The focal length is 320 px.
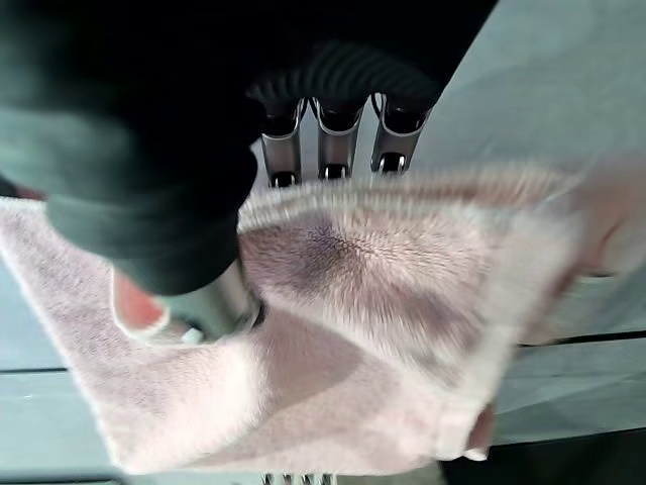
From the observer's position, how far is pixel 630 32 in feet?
0.74

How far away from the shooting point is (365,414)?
22.7 cm

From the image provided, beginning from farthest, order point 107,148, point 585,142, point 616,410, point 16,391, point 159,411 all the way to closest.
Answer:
point 616,410 → point 16,391 → point 585,142 → point 159,411 → point 107,148

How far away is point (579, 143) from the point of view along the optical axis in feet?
0.87

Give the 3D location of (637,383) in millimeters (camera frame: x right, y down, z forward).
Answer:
(459, 173, 428)

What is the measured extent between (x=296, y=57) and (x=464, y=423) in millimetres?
243

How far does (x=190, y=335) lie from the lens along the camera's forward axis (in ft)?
0.39

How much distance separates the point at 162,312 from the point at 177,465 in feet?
0.65

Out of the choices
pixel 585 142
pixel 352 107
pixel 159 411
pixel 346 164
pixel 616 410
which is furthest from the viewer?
pixel 616 410

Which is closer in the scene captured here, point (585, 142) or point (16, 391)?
point (585, 142)

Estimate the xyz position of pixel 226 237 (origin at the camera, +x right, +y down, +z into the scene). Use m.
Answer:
(-0.020, -0.005, 0.082)

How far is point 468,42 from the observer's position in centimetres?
7.9

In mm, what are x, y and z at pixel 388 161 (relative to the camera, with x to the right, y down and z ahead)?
(33, -39, 128)

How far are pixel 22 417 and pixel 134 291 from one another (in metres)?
0.40

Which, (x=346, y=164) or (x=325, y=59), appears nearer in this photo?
(x=325, y=59)

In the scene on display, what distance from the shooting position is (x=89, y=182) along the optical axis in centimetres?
5.3

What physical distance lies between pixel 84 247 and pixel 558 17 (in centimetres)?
32.3

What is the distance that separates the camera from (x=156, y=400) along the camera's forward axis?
220 millimetres

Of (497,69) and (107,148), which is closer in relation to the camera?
(107,148)

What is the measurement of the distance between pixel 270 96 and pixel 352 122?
0.07 meters

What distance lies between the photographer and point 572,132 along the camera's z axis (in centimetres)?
26.2

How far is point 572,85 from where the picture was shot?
0.24m

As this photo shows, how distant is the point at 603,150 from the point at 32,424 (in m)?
0.67
